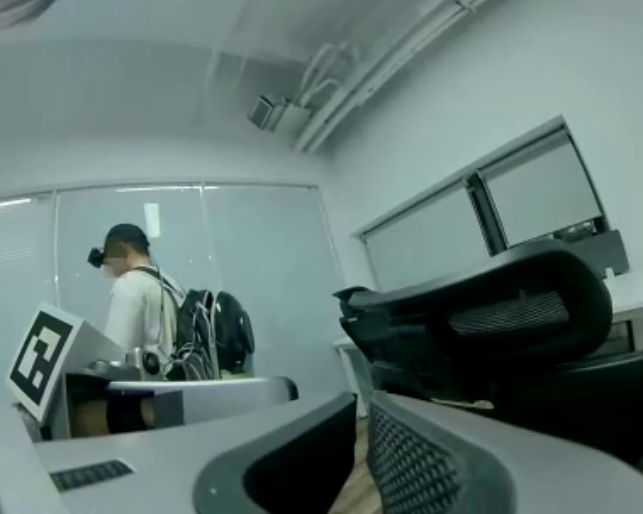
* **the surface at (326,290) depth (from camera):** 2.54 m
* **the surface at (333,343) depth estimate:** 2.43 m
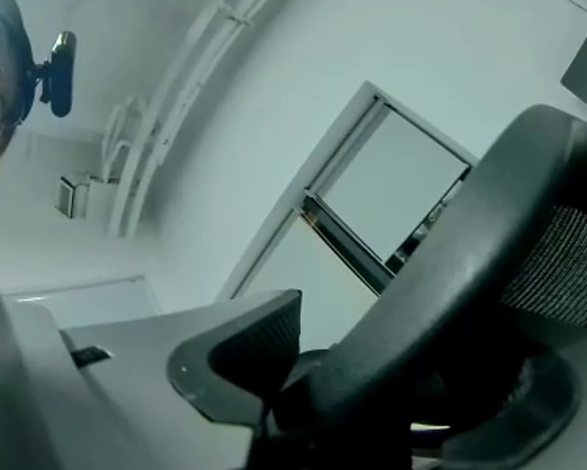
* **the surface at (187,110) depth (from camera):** 1.66 m
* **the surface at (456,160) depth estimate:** 0.97 m
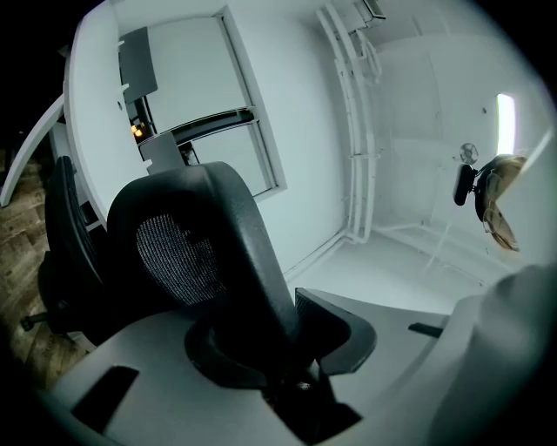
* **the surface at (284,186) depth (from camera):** 1.44 m
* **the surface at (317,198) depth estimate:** 1.72 m
